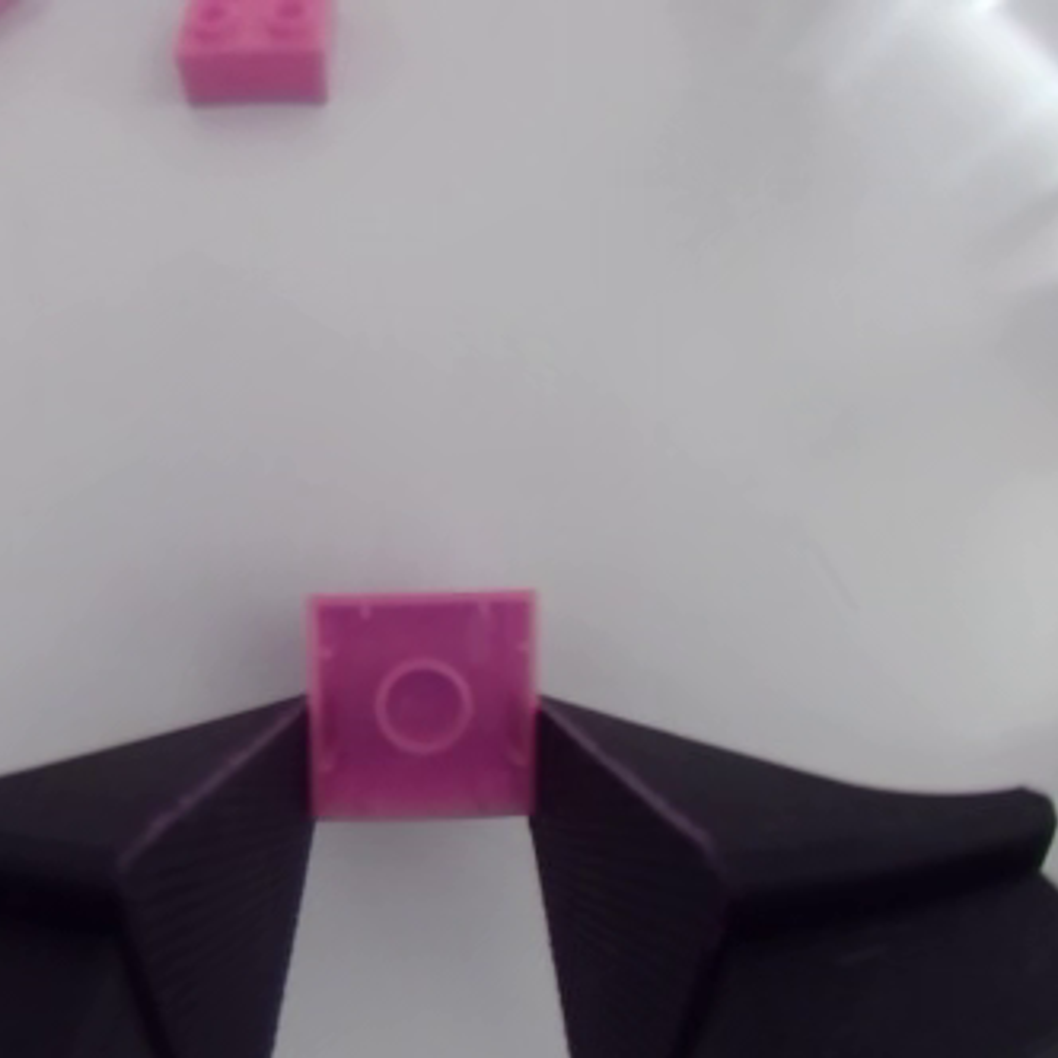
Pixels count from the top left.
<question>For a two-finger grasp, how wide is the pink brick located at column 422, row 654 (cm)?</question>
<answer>3.1 centimeters</answer>
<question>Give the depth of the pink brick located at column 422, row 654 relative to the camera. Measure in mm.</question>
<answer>97 millimeters</answer>
